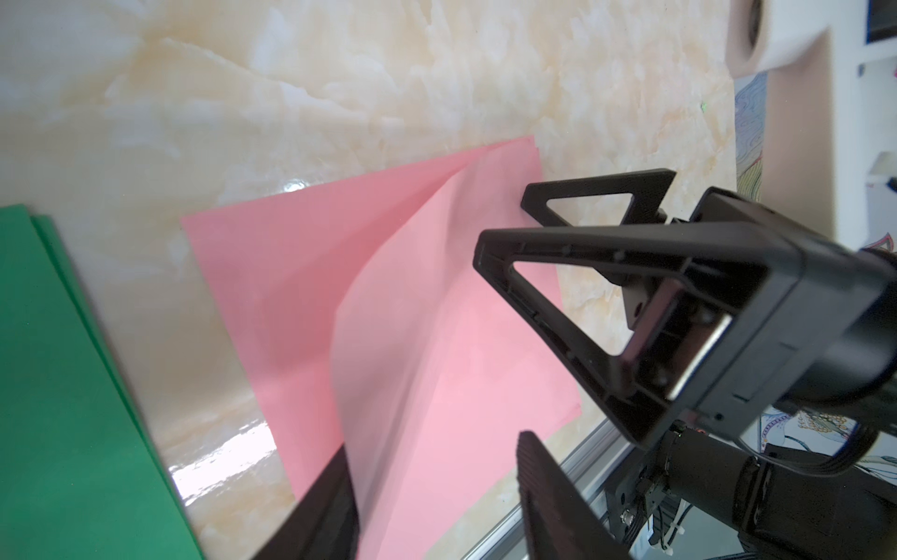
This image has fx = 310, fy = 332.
[INFO] gripper-frame in-plane TCP move to the green paper @ (88,496): 11.9 centimeters left, 2.2 centimeters down
[INFO] TCP to the pink sheet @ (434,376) along tool axis: 6.8 centimeters
[INFO] the green paper @ (88,496) z distance from camera: 10.4 centimeters
